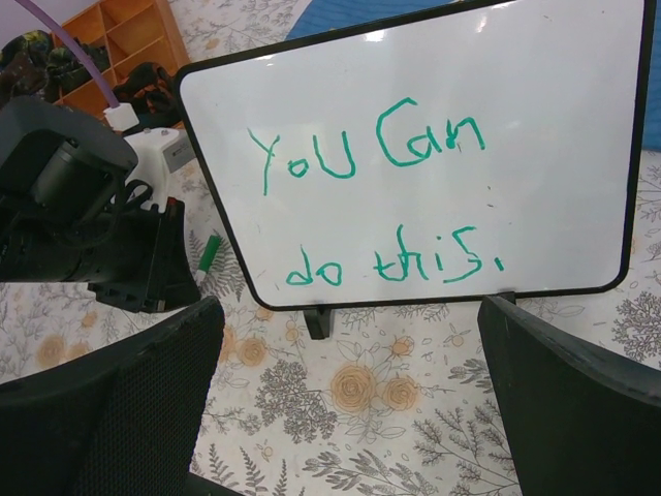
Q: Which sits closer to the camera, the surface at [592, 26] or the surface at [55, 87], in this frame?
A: The surface at [592, 26]
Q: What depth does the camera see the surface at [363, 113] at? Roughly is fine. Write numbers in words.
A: Two hundred ninety-three millimetres
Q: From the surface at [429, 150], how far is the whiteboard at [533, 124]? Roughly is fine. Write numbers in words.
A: Sixty-six millimetres
